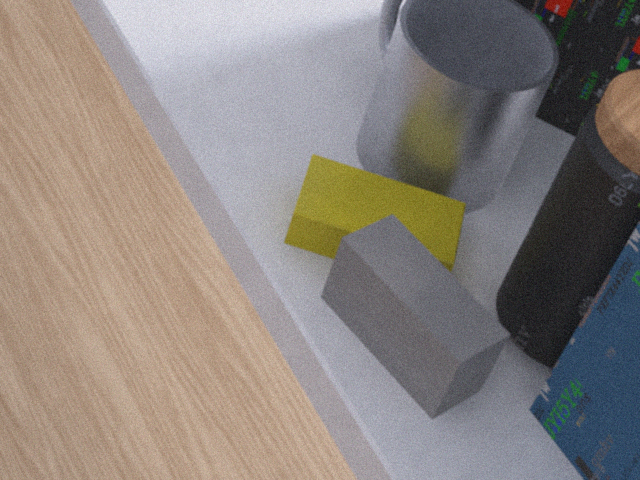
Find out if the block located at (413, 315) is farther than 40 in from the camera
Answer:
no
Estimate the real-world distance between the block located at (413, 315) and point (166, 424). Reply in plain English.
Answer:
It's about 40.1 in.
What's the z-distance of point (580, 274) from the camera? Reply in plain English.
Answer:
The depth is 23.8 in.
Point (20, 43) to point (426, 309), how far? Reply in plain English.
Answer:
Roughly 57.8 in in a straight line.
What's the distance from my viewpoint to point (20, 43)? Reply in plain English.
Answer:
The camera is 77.1 in from point (20, 43).
